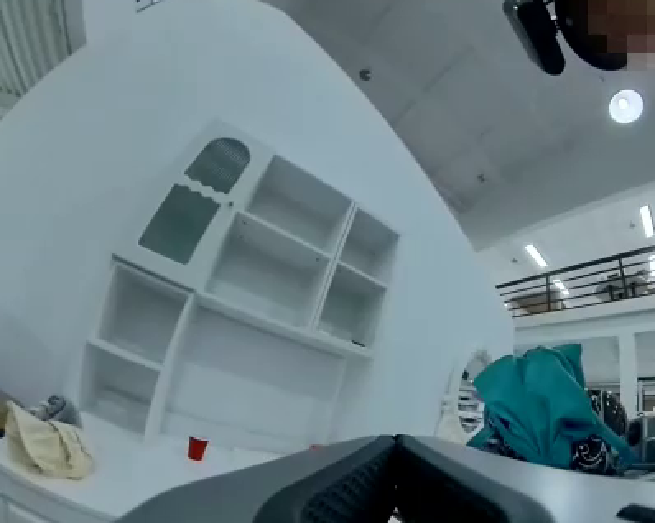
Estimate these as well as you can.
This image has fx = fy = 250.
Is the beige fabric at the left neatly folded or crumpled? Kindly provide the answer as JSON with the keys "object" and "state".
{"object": "beige fabric", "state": "crumpled"}
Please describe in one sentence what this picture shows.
The picture shows a tilted, wide-angle view of a bright white interior with a largely empty white shelving unit, a small red object and beige fabric on the surface below it, teal fabric to the right, and a railed upper level in the background.
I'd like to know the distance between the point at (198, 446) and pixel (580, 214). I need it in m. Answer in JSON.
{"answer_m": 6.41}
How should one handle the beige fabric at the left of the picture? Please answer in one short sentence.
Pinch a raised fold of the fabric and lift it gently.
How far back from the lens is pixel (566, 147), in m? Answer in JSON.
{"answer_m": 3.36}
